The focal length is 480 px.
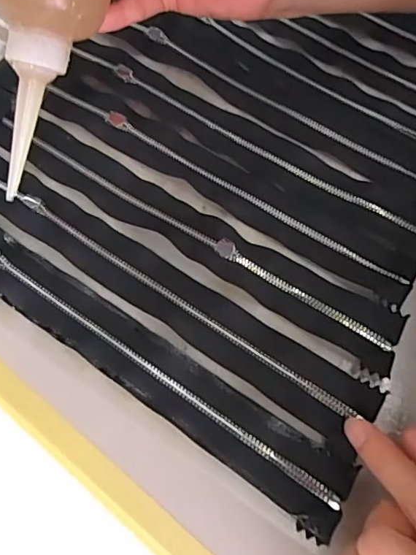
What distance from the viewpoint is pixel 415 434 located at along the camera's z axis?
9.23 inches

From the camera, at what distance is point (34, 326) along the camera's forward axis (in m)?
0.254

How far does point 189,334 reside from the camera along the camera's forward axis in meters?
0.260

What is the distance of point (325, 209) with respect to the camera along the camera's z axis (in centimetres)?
29.4

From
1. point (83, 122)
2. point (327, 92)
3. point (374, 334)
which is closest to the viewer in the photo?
point (374, 334)

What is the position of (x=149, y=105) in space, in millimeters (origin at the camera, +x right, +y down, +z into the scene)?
(-40, -115, 305)

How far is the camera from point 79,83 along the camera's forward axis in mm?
302

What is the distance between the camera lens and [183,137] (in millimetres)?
302

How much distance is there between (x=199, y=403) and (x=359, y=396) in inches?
3.05

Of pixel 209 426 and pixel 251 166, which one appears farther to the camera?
pixel 251 166

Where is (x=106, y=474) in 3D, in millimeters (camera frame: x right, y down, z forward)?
(-49, 90, 235)

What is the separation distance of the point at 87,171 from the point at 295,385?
16.9 centimetres

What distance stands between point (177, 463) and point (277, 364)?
68 mm

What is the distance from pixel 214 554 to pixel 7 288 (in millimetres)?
160

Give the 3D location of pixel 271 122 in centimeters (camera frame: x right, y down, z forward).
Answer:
(4.0, -10.4, 31.3)

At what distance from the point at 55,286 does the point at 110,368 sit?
5.3 centimetres

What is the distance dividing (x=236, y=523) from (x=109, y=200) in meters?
0.177

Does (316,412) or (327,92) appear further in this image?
(327,92)

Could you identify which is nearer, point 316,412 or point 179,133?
point 316,412

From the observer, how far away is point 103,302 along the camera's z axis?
0.858ft

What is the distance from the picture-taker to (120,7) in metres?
0.249

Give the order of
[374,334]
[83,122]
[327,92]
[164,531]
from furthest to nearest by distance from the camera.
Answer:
1. [327,92]
2. [83,122]
3. [374,334]
4. [164,531]

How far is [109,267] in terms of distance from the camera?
0.267 metres
